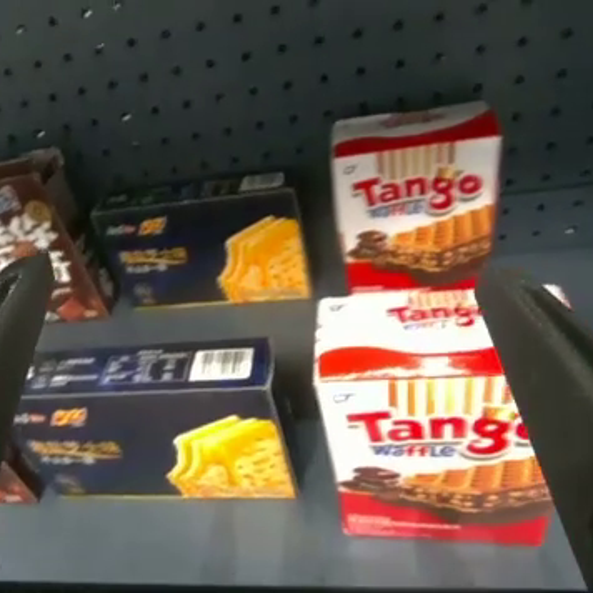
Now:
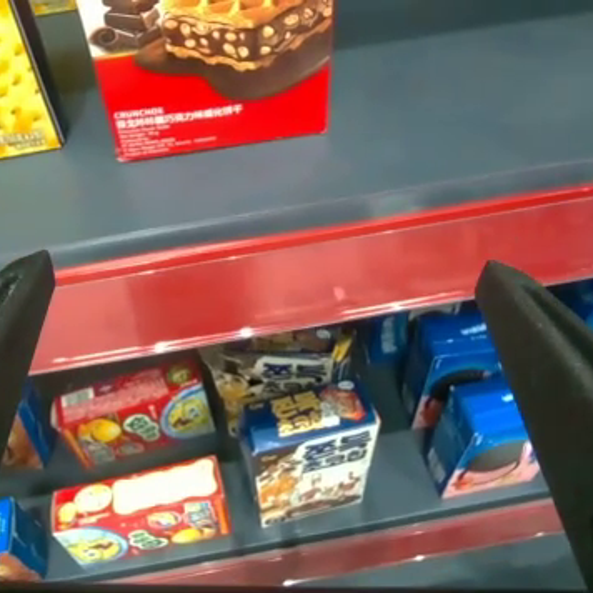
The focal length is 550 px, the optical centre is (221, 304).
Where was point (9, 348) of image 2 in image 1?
on the gripper
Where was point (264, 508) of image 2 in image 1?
out of view
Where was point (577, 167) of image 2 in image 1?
out of view
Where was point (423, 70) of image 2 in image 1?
out of view
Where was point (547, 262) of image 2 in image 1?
out of view
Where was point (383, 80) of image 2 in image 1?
out of view
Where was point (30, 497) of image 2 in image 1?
out of view
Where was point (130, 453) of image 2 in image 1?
out of view
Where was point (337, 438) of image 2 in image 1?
out of view
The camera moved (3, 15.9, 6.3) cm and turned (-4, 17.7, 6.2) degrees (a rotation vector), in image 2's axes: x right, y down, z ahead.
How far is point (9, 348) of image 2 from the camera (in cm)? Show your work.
Match in image 1: it moves with the camera, so can't triangulate
Depth by eye ~ 10.1 cm
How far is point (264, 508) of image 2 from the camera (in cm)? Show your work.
Match in image 1: out of view, so can't triangulate
Depth by eye ~ 48.1 cm
